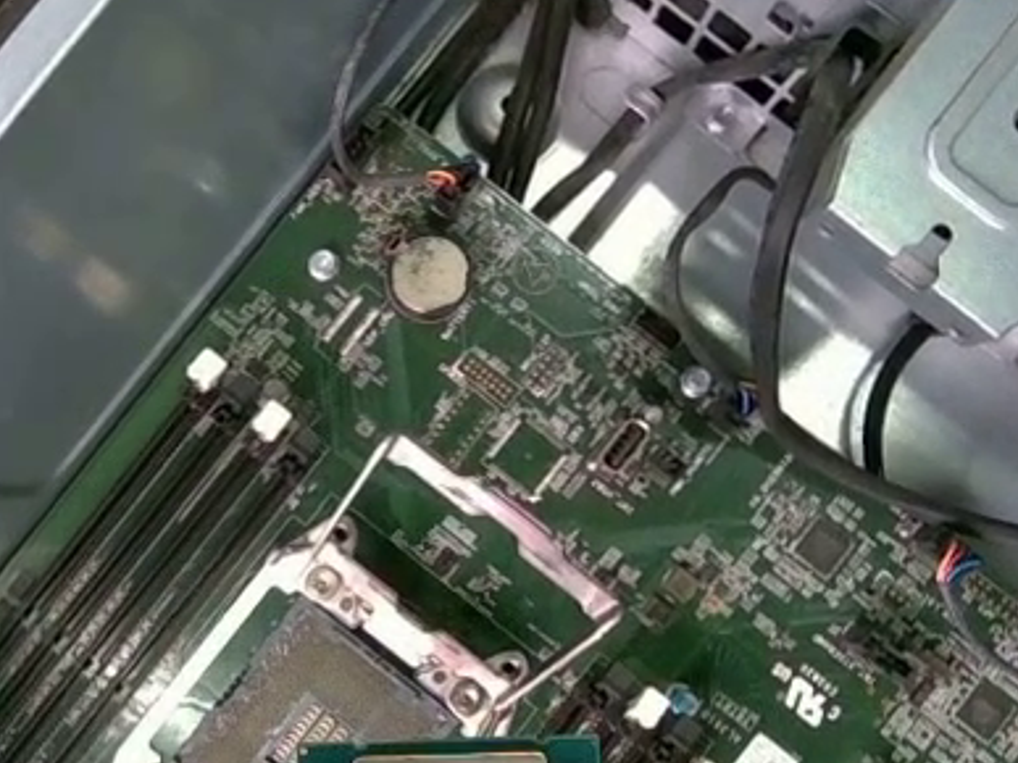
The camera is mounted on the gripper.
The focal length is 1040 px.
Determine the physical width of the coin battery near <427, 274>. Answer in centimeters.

1.9

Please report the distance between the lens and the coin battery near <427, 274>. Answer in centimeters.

26.6

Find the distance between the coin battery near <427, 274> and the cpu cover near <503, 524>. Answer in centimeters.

6.7

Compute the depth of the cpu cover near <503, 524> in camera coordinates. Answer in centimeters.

26.8

